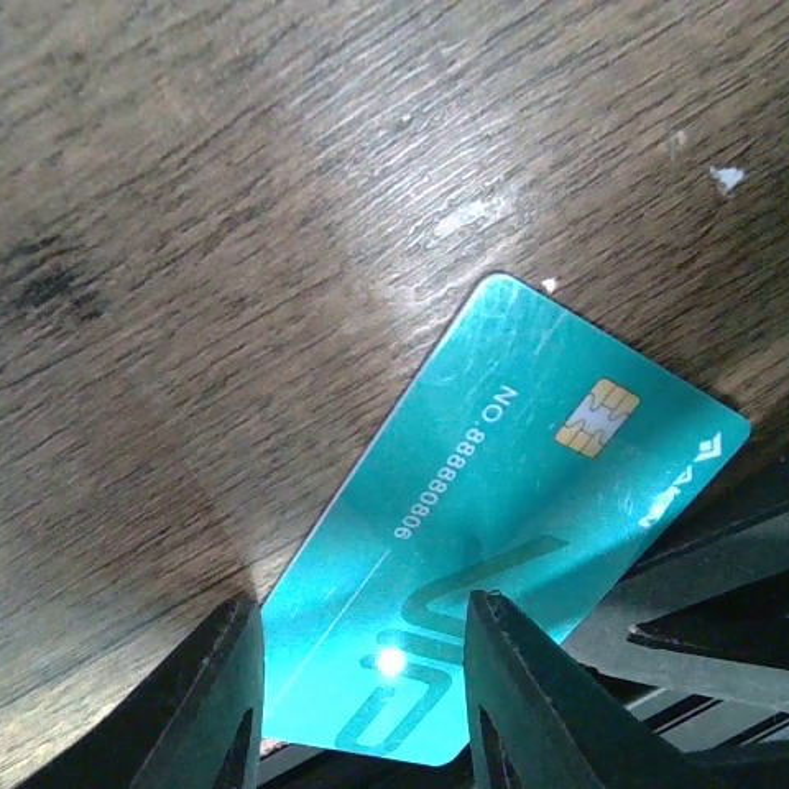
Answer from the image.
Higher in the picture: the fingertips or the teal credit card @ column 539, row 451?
In the picture, the teal credit card @ column 539, row 451 appears higher than the fingertips.

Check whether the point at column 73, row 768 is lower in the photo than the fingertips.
Yes.

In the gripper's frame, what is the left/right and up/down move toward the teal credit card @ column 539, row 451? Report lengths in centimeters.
Shift 2.5 cm to the right and 2.7 cm up.

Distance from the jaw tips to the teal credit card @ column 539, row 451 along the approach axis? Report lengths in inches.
0.3 in from the fingertips.

